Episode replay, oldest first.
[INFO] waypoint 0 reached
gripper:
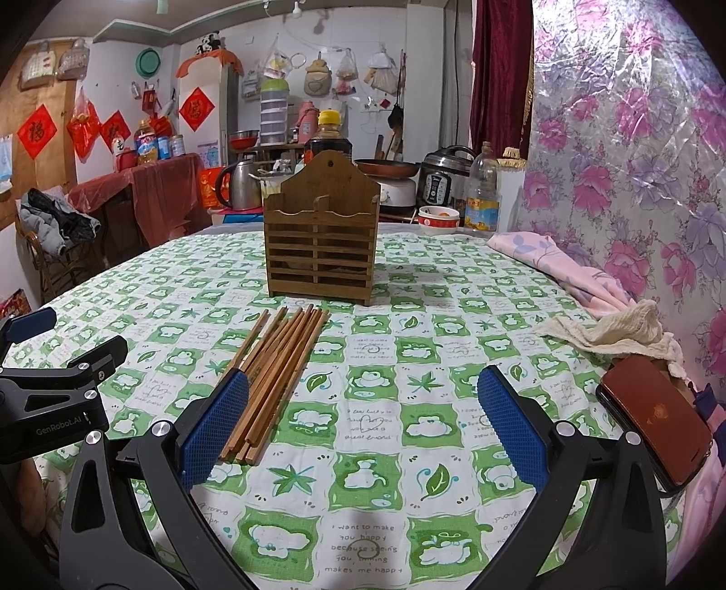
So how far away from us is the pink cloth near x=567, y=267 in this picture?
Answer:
Looks like 42.7 cm.
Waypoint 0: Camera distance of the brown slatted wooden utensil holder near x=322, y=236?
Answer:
About 33.2 cm from the camera.
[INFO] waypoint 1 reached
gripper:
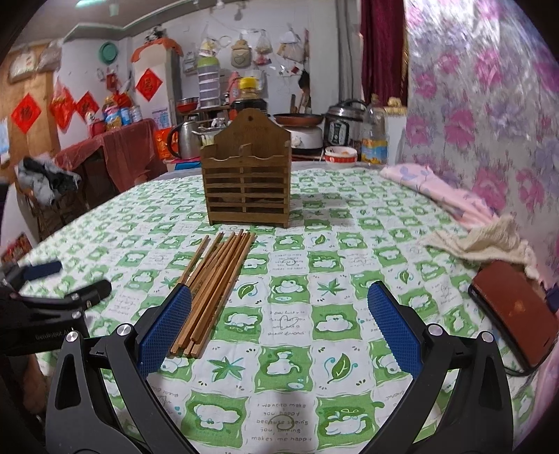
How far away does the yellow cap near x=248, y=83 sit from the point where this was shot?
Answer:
Around 34.5 cm.
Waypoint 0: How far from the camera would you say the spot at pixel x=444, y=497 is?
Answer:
The spot at pixel x=444, y=497 sits about 12.9 cm away.
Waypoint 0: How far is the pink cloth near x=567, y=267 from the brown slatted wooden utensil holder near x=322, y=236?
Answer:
~44.8 cm
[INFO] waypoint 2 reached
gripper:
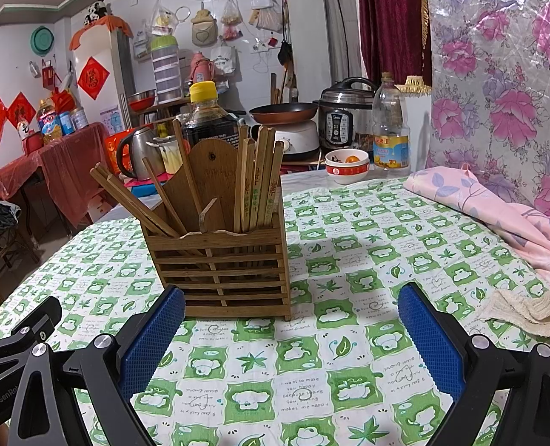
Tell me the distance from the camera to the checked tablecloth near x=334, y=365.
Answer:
About 21.3 cm.
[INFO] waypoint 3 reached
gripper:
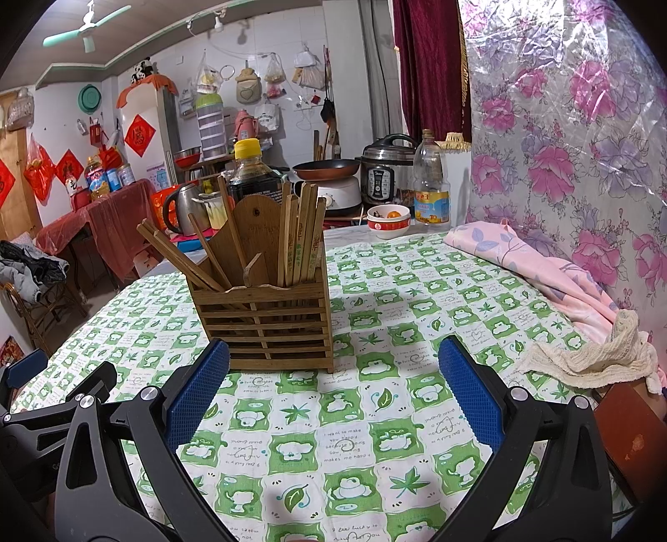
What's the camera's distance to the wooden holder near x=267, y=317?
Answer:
Depth: 25.2 cm.
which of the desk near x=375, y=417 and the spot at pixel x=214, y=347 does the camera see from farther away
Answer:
The desk near x=375, y=417 is farther.
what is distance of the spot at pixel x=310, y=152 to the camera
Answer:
Close to 224.0 cm.
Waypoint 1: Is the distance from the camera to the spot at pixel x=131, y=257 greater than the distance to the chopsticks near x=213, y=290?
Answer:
Yes.
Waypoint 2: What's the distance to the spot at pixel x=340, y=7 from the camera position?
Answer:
The camera is 157.3 cm from the spot at pixel x=340, y=7.
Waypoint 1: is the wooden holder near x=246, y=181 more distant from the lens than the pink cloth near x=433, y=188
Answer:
No.
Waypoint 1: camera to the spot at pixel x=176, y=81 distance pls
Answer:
About 198.5 cm.
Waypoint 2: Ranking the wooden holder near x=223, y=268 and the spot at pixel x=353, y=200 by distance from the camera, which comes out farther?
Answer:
the spot at pixel x=353, y=200
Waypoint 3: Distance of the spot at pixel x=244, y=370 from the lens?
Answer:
That's 28.5 cm.
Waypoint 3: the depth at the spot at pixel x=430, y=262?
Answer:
Depth: 50.3 cm.
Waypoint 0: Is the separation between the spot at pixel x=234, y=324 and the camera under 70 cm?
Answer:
Yes.
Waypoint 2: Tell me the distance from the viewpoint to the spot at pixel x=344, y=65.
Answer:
Roughly 180.9 cm.
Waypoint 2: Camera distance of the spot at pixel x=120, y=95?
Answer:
Somewhere near 188.8 cm.
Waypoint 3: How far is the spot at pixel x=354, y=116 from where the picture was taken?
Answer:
It's roughly 192.1 cm from the lens.
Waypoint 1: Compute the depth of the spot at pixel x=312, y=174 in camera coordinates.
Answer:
Estimated at 63.4 cm.
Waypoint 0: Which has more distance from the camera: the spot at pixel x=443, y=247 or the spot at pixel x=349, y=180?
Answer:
The spot at pixel x=443, y=247 is further.
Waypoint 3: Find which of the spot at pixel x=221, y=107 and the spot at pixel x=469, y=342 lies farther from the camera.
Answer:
The spot at pixel x=221, y=107 is the farther one.
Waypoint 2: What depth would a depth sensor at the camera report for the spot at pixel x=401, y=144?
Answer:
The depth is 61.6 cm.
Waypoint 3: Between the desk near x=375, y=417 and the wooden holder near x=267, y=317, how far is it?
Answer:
Best guess: 14.6 cm.
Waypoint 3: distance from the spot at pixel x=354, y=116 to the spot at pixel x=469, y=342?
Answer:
Best guess: 214.3 cm.
